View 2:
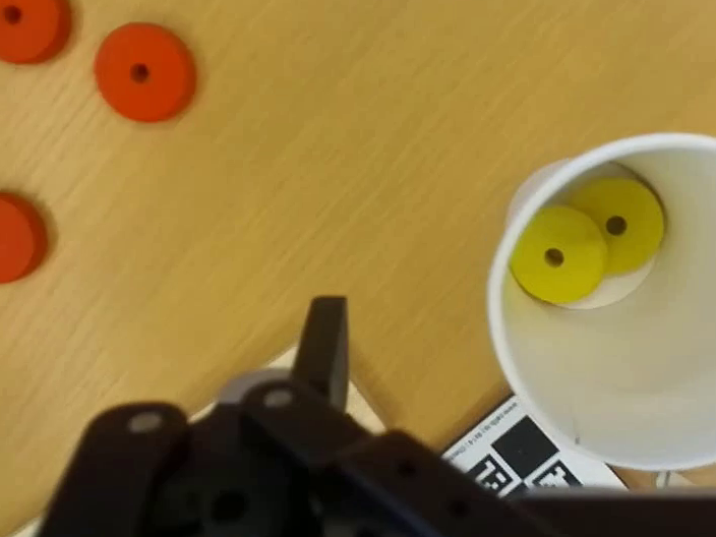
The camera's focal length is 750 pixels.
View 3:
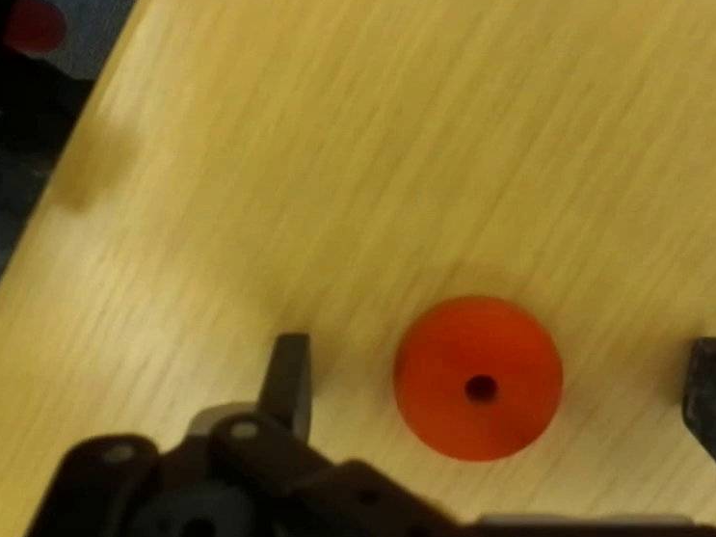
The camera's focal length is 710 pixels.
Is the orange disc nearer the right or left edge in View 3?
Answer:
right
